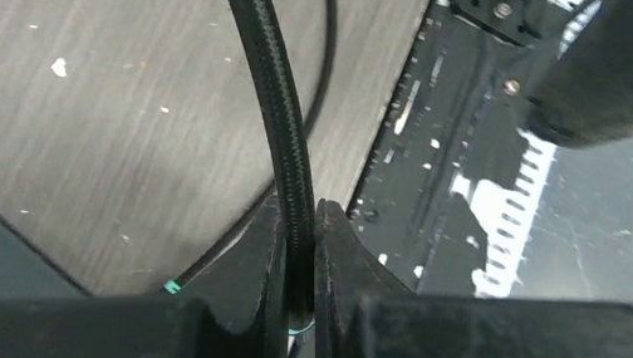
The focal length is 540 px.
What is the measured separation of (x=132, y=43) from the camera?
0.314 metres

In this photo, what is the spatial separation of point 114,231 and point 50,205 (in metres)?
0.038

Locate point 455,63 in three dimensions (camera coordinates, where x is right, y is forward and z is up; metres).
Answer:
(0.097, 0.375, 0.081)

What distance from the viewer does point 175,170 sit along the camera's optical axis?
321 mm

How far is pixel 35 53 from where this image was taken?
0.979 ft

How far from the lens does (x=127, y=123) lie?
313 millimetres

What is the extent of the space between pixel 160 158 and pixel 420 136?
17.0cm

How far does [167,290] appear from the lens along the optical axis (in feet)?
1.014

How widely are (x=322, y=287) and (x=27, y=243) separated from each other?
25.0 centimetres

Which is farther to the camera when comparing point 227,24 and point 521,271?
point 521,271

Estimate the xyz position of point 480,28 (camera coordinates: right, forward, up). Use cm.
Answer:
(11.7, 38.1, 10.8)

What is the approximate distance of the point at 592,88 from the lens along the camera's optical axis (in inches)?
4.18

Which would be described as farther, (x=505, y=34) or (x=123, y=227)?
(x=505, y=34)

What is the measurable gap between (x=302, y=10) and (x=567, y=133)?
26.4cm

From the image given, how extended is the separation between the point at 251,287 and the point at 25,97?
26.9cm

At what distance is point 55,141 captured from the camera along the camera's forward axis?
0.301 m

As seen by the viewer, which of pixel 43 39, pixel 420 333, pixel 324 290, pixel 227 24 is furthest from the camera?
pixel 227 24

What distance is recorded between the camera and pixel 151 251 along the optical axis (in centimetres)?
31.6

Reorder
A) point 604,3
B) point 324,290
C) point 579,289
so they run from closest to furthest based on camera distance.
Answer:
point 324,290
point 604,3
point 579,289

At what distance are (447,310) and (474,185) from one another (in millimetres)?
356

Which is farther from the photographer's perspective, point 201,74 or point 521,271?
point 521,271

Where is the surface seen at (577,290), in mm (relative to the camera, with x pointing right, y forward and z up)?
(188, 398, -80)

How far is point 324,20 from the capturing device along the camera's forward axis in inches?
13.76
